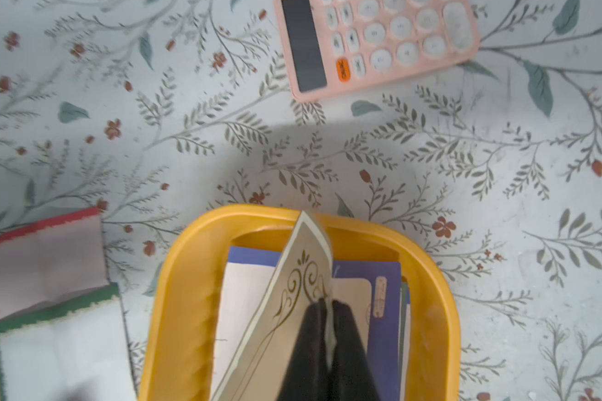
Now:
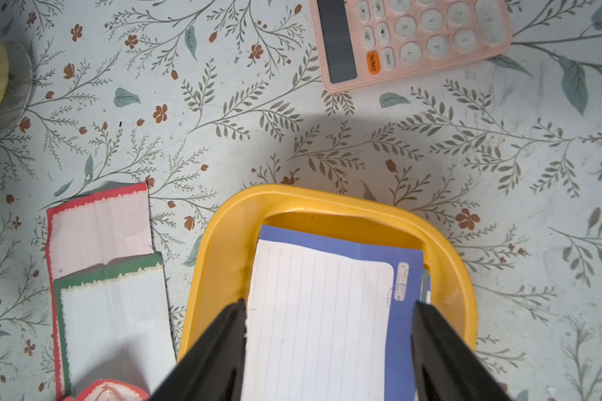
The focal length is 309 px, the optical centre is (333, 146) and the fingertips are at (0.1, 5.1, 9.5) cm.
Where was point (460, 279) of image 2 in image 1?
[439, 290]
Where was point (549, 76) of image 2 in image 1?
[516, 81]
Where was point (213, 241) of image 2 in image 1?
[176, 268]
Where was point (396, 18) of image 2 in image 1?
[364, 24]
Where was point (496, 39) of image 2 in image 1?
[464, 44]
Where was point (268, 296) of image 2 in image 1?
[238, 324]
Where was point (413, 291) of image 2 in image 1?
[392, 306]
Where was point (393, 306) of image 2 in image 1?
[372, 324]
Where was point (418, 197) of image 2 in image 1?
[393, 207]
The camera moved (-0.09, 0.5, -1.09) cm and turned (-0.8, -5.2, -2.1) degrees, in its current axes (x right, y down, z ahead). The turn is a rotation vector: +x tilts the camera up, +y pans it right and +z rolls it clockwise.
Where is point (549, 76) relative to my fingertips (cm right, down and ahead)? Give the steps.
Match in image 1: (516, 81)
Lens distortion: small
Corrected for the turn = (516, 81) rotated by (0.8, 5.2, 2.1) degrees = (559, 80)
Disparity in x = 559 − 549 = 10 px
Pixels from centre = 559 − 333 = 226 px
Depth = (focal length × move right − pixels from centre × move ahead) ÷ disparity = (309 × (-0.09) − 226 × (-1.09)) ÷ 10 = (-27.81 − (-246.34)) ÷ 10 = 218.53 ÷ 10 = 21.9 cm
Right of the camera ≈ 15.4 cm
Down from the camera ≈ -4.6 cm
From the fingertips = (right, down, depth) − fingertips = (15.4, -4.6, 21.9) − (0.1, 5.1, 9.5) = (15.3, -9.7, 12.4) cm
Between the fingers? no
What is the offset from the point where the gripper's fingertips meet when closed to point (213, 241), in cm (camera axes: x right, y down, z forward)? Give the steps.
Match in image 1: (176, 268)
Lens distortion: small, but non-square pixels can throw off triangulation
Depth by eye ≈ 20.1 cm
Right of the camera ≈ -7.8 cm
Down from the camera ≈ 5.8 cm
From the fingertips = (right, down, depth) − fingertips = (-7.8, 5.8, 20.1) − (0.1, 5.1, 9.5) = (-7.9, 0.7, 10.6) cm
Between the fingers? no
